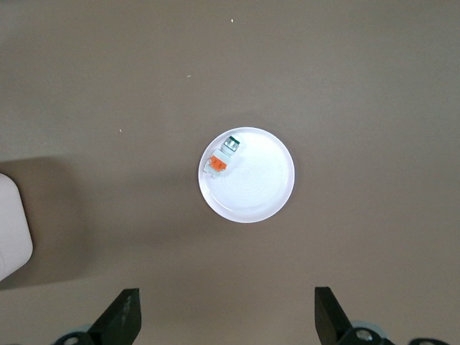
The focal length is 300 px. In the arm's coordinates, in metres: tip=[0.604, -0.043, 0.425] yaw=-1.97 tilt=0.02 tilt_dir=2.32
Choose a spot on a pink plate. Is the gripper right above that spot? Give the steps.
Pink plate: pixel (269, 192)
Going straight down, the gripper lands at: (241, 186)
Gap right in the picture ≈ 0.055 m
Gap up in the picture ≈ -0.015 m
Picture right, in the arm's axes = (cos(yaw), sin(yaw)) = (cos(-1.97), sin(-1.97)) = (-0.389, -0.921)
Picture up, in the arm's axes = (-sin(yaw), cos(yaw)) = (0.921, -0.389)
Move = gap right × picture right + gap up × picture up = 0.055 × (-0.389, -0.921) + (-0.015) × (0.921, -0.389) = (-0.035, -0.045) m
Goal = tip + move = (0.604, -0.043) + (-0.035, -0.045) = (0.569, -0.088) m
Length of the move = √((-0.035)² + (-0.045)²) = 0.057 m
Lined up (within 0.02 m)? 0.057 ≥ 0.02, so no
